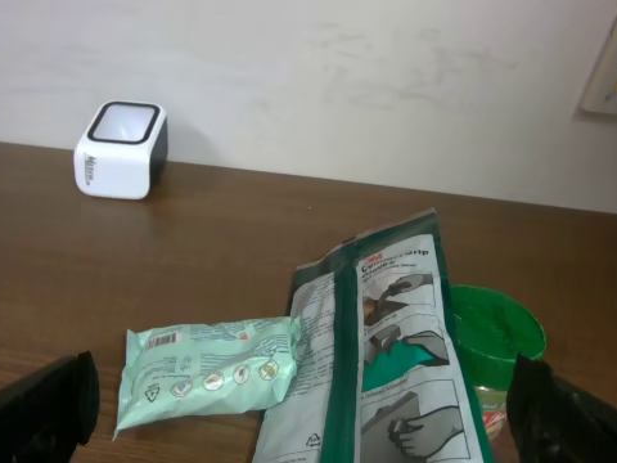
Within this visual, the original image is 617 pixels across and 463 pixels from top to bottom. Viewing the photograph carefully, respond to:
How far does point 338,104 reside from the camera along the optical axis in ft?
1.874

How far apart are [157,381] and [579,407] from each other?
9.27 inches

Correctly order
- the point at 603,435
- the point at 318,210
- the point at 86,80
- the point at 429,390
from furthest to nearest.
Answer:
the point at 86,80, the point at 318,210, the point at 429,390, the point at 603,435

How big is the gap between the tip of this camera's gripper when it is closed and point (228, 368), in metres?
0.180

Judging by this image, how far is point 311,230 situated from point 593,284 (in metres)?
0.307

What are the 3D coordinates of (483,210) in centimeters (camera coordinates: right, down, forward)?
(24.2, -2.9, 58.5)

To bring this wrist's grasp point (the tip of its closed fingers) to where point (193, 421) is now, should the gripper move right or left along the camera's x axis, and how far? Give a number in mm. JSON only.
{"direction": "left", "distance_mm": 70}

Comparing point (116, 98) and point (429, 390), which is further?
point (116, 98)

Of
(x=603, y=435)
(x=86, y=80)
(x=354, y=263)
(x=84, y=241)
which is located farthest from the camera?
(x=86, y=80)

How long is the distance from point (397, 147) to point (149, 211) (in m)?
0.347

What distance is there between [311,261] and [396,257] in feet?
0.461

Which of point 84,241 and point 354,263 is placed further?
point 84,241

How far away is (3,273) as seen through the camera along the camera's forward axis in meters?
0.361

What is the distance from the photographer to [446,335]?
22.6 centimetres

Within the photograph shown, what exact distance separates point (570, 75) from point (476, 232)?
23.6cm

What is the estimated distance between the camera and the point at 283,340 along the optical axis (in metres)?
0.276

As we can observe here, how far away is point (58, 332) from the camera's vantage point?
312 mm

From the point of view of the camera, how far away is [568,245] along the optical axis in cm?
52.5

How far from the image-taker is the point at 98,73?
1.859ft

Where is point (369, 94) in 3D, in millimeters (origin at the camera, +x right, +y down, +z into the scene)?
(82, -184, 562)

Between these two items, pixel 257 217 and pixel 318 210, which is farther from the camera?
pixel 318 210

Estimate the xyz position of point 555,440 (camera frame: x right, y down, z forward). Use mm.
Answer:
(47, 40, 80)

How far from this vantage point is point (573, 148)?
58.4 centimetres

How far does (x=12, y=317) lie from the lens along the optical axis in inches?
12.58

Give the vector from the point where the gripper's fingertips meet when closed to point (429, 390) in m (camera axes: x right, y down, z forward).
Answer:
(0.061, 0.040, 0.104)

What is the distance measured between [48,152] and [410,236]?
553mm

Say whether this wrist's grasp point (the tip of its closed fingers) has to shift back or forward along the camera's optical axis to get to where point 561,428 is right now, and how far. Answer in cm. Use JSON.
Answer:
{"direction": "back", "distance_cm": 1.7}
